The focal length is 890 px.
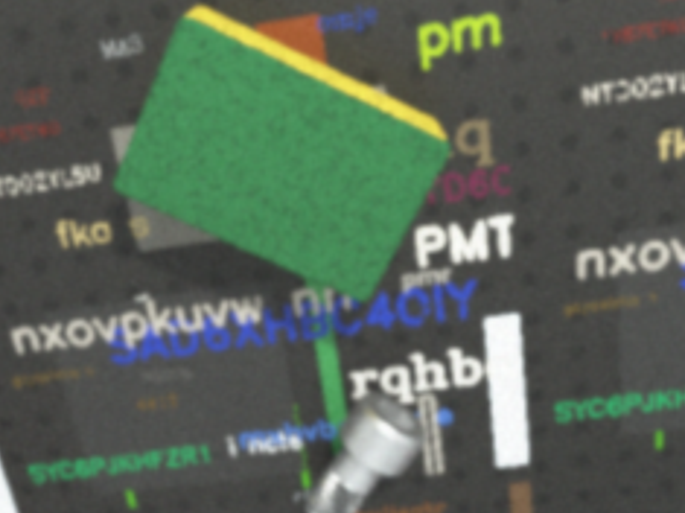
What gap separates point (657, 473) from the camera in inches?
15.02

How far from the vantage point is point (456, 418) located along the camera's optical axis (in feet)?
1.22

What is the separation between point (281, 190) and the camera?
29.6 cm

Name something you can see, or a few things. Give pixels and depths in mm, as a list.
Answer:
- sponge (281, 155): 292 mm
- bolt (365, 456): 341 mm

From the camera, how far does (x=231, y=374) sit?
1.186 feet

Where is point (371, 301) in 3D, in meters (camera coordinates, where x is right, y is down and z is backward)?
(0.011, 0.018, -0.352)

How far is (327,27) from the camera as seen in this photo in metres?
0.32

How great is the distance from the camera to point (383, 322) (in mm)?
355

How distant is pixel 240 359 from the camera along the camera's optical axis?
0.36 meters

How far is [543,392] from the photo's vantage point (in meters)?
0.37

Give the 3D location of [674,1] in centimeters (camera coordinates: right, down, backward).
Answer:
(11.1, -8.6, -31.6)
